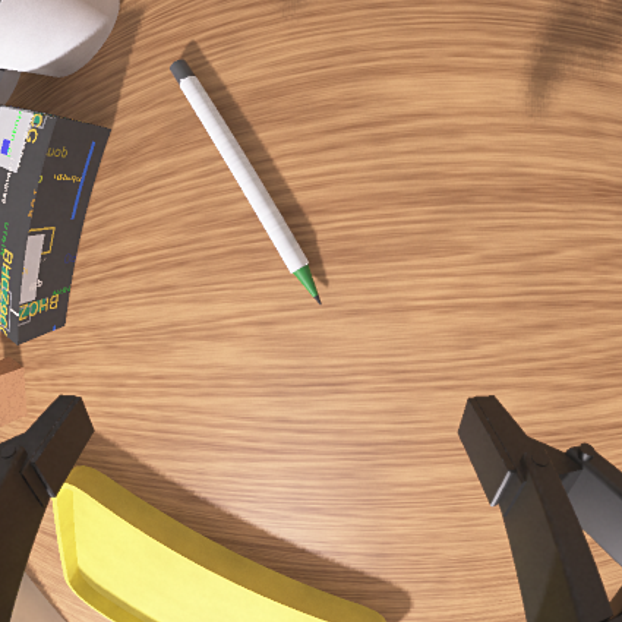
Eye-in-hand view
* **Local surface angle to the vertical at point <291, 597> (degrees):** 1
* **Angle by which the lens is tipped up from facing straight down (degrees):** 17
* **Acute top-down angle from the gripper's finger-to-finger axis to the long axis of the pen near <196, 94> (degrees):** 60
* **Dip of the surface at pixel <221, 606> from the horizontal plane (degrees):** 0
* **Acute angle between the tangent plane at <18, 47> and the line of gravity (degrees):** 3
